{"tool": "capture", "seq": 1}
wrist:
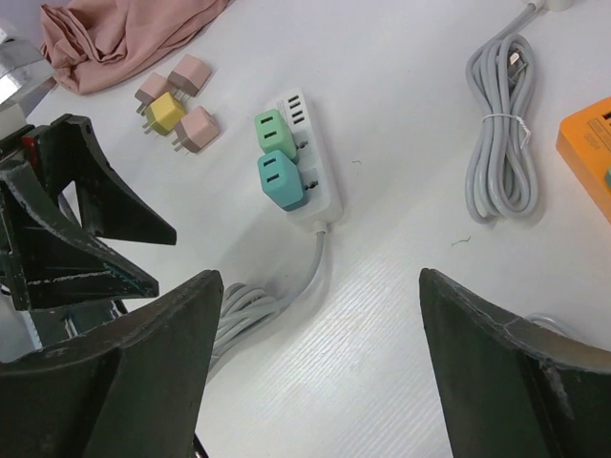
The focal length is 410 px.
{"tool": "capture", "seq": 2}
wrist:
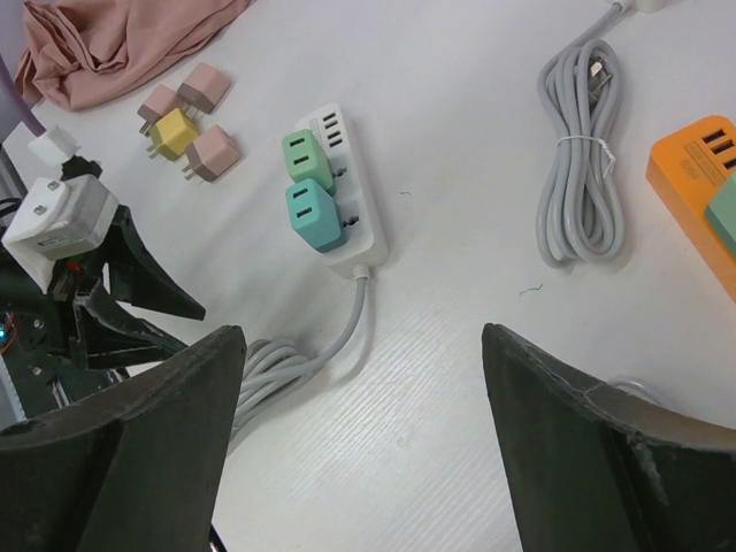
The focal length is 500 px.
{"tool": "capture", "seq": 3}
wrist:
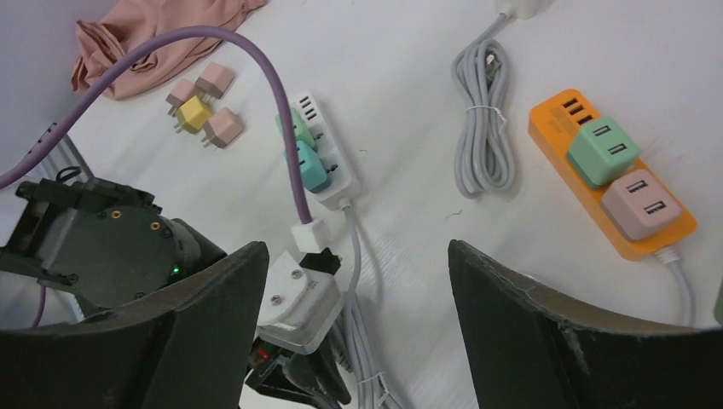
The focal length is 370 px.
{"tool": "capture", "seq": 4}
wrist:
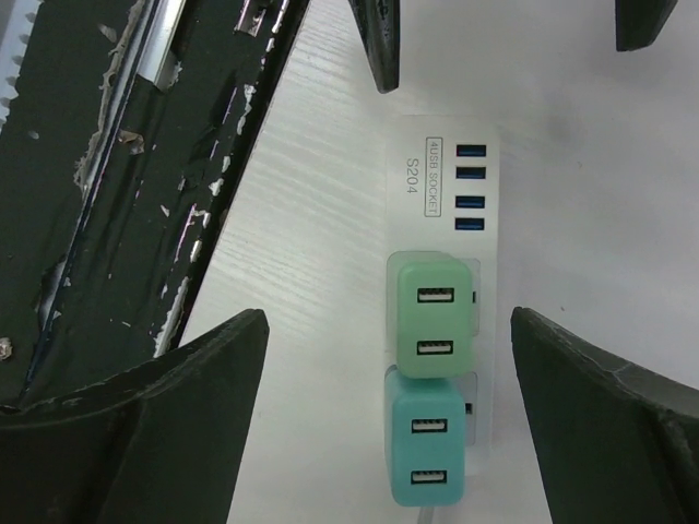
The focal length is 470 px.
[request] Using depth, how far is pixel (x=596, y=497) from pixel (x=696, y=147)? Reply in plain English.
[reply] approx 7.9 inches
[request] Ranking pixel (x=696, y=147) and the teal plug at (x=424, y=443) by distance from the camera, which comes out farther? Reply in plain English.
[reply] Pixel (x=696, y=147), it's more distant.
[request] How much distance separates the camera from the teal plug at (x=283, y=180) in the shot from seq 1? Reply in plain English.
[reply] 14.2 inches from the camera.
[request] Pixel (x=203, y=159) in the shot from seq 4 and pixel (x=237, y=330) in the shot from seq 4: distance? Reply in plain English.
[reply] Around 5.6 inches, point to point.
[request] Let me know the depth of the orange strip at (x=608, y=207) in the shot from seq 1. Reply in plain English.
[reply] It's about 11.6 inches away.
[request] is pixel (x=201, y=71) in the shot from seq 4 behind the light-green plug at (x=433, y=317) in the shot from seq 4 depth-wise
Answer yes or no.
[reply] yes
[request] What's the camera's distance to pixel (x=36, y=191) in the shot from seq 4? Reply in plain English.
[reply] Looks like 9.8 inches.
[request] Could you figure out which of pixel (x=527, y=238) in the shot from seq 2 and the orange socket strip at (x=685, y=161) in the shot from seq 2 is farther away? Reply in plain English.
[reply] Pixel (x=527, y=238) in the shot from seq 2 sits farther back.
